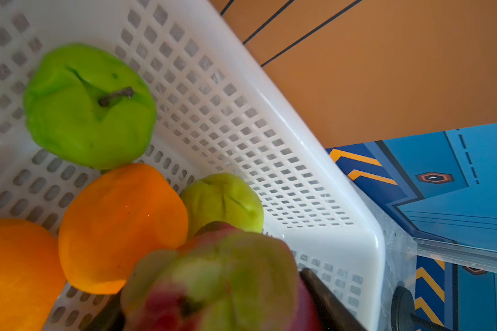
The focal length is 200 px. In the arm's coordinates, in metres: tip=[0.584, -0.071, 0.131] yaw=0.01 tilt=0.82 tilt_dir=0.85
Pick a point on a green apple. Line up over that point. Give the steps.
Green apple: pixel (88, 105)
Spot straight below the gripper: (226, 279)
Offset right in the picture ~ -0.058 m
Offset up in the picture ~ 0.081 m
Picture right, in the arm's axes = (cos(yaw), sin(yaw)) = (cos(0.01), sin(0.01)) = (1.000, 0.010)
Picture up, in the arm's axes = (-sin(yaw), cos(yaw)) = (-0.010, 1.000)
Move = offset right * picture right + offset up * picture up = -0.058 * (1.000, 0.010) + 0.081 * (-0.010, 1.000) = (-0.059, 0.080) m
New position = tip + move = (0.584, -0.071) + (-0.059, 0.080) = (0.525, 0.009) m
Distance to move = sqrt((-0.059)**2 + 0.080**2) = 0.099 m
Lined up already (within 0.02 m)? 0.099 >= 0.02, so no
